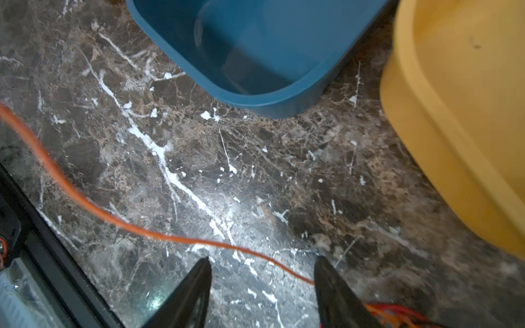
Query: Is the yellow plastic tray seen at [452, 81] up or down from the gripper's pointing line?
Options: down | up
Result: up
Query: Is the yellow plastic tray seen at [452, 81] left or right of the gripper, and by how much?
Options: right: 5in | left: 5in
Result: right: 5in
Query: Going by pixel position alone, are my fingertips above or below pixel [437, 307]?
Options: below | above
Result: above
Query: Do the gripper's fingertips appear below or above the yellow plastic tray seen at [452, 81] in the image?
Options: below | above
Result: below
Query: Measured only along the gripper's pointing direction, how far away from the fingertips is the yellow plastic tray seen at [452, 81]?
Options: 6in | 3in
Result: 3in
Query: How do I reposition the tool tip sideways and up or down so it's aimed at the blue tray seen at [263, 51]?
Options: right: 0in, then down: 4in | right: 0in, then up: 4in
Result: right: 0in, then up: 4in
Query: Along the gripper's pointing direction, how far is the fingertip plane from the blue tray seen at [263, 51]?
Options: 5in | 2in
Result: 5in
